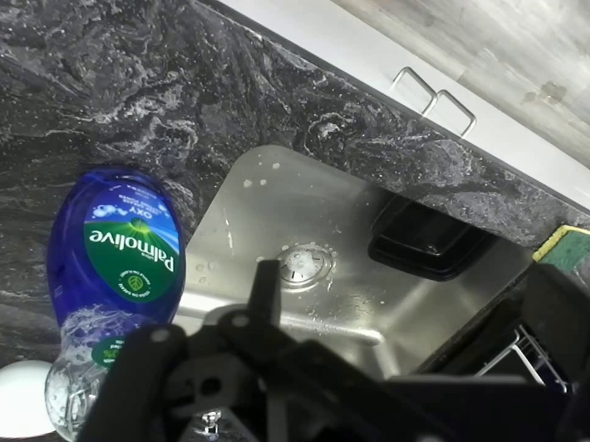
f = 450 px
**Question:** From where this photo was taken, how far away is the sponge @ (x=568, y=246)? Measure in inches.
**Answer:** 26.6 in

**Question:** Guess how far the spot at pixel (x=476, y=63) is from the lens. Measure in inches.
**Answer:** 55.5 in

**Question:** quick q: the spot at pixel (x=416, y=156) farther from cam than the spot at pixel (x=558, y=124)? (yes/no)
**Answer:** No

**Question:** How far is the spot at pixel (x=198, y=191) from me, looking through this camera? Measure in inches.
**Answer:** 18.9 in

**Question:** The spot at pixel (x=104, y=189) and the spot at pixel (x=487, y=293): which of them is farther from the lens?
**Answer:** The spot at pixel (x=487, y=293)

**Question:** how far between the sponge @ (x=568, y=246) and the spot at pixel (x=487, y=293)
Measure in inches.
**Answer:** 6.9 in

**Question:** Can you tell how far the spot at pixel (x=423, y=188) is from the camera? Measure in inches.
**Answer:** 21.5 in

